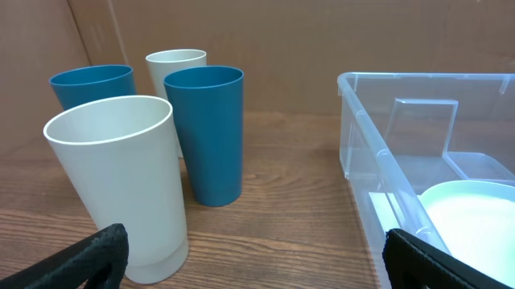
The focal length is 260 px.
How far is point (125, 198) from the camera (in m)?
0.194
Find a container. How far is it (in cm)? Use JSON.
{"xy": [428, 136], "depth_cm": 41.8}
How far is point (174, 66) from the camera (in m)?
0.361
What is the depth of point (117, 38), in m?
0.593
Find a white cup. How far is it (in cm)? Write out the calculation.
Pixel: (106, 127)
Edge pixels: (96, 101), (186, 257)
Apparent size = sqrt((186 - 96)^2 + (257 - 101)^2) = 180 px
True size: about 17.5 cm
Depth = focal length * true size / apparent size = 260 * 17.5 / 180 = 25.3 cm
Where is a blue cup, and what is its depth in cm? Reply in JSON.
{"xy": [204, 87], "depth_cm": 25.5}
